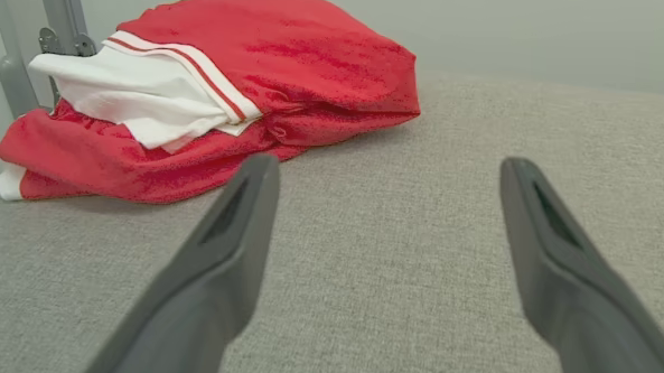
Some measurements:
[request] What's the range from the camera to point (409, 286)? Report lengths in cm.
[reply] It's 26.4 cm away.
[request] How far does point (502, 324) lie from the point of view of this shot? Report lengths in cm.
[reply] That's 24.4 cm.
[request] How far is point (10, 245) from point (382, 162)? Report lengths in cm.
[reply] I get 21.6 cm.
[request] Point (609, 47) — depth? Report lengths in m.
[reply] The depth is 0.708 m.
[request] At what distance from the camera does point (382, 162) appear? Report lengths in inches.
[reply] Point (382, 162) sits about 13.7 in away.
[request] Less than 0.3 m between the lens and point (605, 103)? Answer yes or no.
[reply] No.
